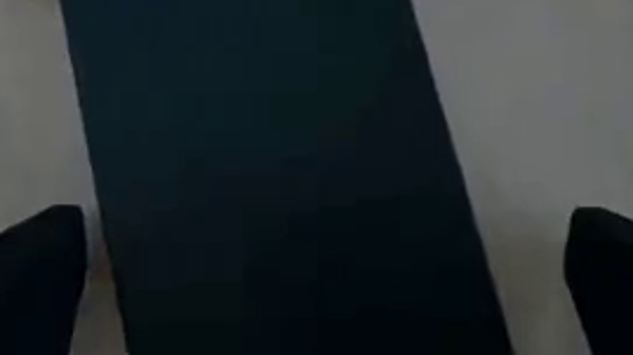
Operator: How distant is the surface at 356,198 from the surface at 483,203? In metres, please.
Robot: My estimate is 0.03 m.
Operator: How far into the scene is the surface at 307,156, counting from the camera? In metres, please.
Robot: Estimated at 0.11 m.
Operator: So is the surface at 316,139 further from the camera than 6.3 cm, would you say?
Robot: yep
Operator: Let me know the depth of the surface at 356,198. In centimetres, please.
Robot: 11 cm, roughly.
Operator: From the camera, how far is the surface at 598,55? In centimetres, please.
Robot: 14 cm or so.
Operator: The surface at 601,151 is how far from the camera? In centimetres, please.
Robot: It's about 13 cm away.
